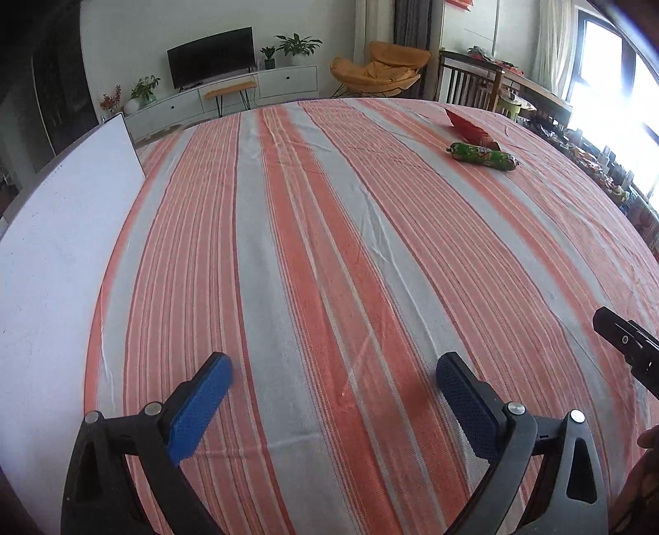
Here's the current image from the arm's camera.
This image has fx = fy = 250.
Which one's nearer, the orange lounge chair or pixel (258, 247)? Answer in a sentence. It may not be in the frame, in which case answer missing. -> Comparing how far the orange lounge chair and pixel (258, 247) are from the camera, the nearer is pixel (258, 247).
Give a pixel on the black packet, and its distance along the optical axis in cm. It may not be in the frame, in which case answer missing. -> missing
